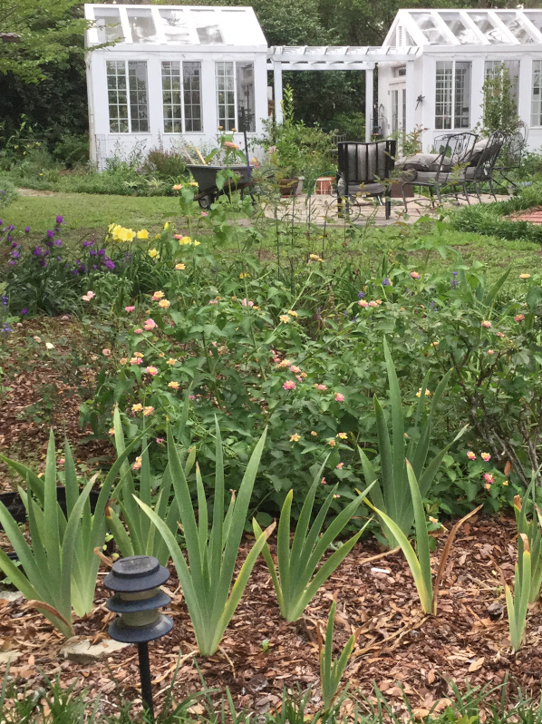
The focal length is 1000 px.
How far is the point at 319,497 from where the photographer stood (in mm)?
2942

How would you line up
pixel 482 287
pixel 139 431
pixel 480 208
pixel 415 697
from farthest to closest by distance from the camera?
pixel 480 208, pixel 482 287, pixel 139 431, pixel 415 697

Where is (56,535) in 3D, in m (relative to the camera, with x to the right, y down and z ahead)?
(-0.49, 0.40, 2.29)

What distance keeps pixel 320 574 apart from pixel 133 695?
508 millimetres

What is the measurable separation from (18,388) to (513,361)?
2.26 metres

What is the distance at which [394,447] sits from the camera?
104 inches

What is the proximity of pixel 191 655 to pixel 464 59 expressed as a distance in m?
15.7

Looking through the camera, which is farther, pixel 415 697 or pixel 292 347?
pixel 292 347

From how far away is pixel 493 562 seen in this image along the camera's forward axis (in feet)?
9.17

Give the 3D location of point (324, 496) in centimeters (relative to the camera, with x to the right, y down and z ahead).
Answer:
(16, 40, 293)

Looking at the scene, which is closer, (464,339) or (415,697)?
(415,697)

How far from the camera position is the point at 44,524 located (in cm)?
229

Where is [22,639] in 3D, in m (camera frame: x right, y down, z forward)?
(-0.61, 0.68, 2.47)

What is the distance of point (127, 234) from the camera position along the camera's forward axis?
4720 millimetres

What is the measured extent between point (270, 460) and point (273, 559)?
1.53 ft

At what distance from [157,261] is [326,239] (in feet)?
3.20

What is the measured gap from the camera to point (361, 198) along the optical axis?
9.81 m

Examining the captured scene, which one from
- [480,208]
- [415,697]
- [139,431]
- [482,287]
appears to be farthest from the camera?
[480,208]

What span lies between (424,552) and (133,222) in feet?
26.3

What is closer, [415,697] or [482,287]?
[415,697]

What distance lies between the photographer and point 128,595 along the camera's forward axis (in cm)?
186

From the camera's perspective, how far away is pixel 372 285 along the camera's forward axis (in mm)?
4565

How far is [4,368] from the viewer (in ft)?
15.3
